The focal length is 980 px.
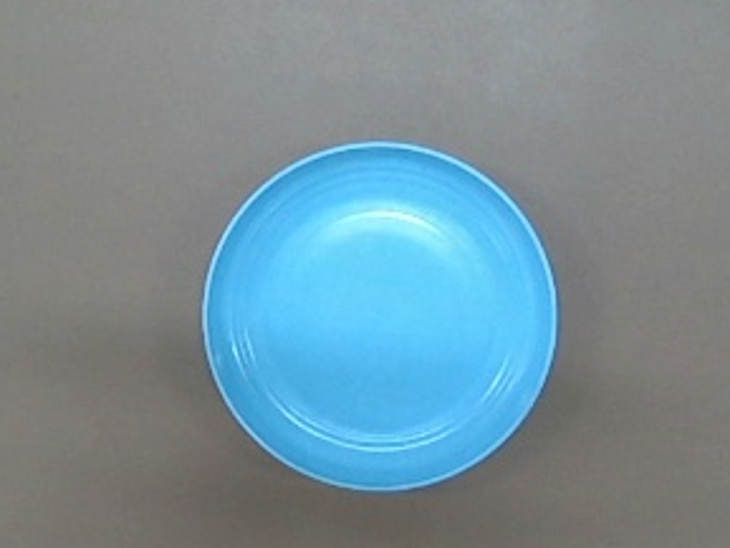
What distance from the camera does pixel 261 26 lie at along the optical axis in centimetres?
55.0

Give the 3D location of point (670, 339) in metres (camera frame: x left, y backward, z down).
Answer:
(-0.176, -0.567, 0.038)

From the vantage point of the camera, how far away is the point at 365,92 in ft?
1.82

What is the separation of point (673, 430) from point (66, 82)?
40.4 cm

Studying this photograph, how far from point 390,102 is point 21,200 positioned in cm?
22.2

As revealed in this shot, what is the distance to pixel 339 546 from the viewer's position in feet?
1.93

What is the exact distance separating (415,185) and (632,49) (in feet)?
0.46

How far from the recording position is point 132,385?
0.58 m

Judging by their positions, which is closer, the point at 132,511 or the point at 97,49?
the point at 97,49

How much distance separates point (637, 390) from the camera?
572 millimetres

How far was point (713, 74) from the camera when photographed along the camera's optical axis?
547 millimetres

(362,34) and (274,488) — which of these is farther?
(274,488)

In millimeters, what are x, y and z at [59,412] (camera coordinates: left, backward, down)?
(185, -584, 84)

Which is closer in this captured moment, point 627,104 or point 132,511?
point 627,104

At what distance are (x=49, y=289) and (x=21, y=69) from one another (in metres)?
0.13

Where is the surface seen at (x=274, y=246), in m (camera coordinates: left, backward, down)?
(0.052, -0.557, -0.016)

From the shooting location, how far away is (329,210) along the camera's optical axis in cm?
55.6

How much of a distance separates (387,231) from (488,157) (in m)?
0.07

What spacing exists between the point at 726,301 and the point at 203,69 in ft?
1.07

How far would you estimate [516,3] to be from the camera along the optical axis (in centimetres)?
54.5

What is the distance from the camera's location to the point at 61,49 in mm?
555
